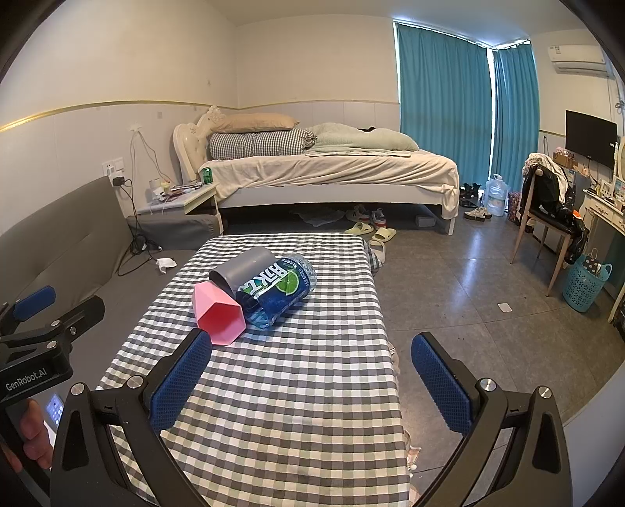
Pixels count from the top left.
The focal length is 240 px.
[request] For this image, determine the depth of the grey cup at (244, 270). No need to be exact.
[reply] 0.35m
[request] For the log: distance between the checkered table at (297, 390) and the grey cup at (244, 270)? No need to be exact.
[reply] 0.19m
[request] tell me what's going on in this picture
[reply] a gripper is held over a cloth-covered table with a few items on it, in a bedroom with a bed, a sofa, curtains and a desk area.
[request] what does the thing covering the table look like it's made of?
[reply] it looks like it's made of fabric.
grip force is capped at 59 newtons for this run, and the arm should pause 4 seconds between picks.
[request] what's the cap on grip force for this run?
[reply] the grip force is capped at 59 newtons.
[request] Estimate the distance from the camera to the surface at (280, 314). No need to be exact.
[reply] 0.35m
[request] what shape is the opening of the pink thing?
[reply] its opening is roughly hexagonal.
